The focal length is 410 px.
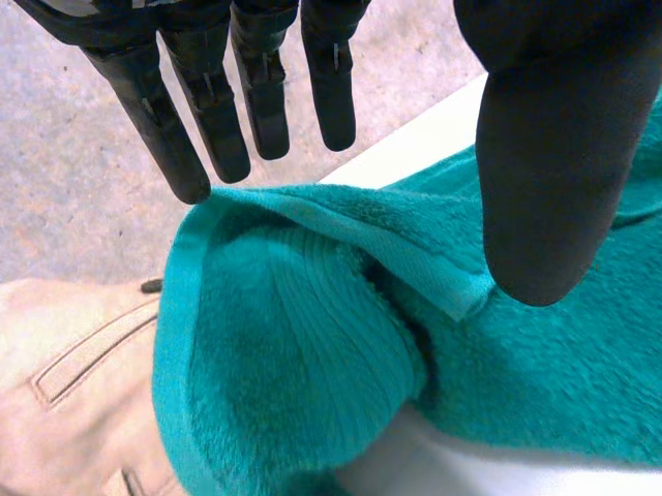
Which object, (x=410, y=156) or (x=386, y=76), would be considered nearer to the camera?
(x=410, y=156)

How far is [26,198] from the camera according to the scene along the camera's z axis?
541mm

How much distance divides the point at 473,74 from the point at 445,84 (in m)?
0.076

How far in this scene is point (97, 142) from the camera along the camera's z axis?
566 millimetres

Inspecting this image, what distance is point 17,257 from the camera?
54.7 cm

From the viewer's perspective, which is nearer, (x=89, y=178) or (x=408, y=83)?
(x=89, y=178)

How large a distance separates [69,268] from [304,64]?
0.480 metres

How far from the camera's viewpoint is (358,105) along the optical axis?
0.728m

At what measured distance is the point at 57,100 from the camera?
53.8 cm

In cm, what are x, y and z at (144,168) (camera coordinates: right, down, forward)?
(-27.7, -12.2, 59.7)

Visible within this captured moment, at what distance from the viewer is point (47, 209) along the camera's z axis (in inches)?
21.77

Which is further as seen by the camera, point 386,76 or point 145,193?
point 386,76

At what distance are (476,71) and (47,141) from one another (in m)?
0.773

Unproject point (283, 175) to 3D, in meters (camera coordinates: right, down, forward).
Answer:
(-0.082, -0.130, 0.691)

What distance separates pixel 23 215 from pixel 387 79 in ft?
2.028

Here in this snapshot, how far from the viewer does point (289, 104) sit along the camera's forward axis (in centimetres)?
67.5

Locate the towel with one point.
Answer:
(310, 341)

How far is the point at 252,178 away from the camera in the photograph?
67.1 centimetres
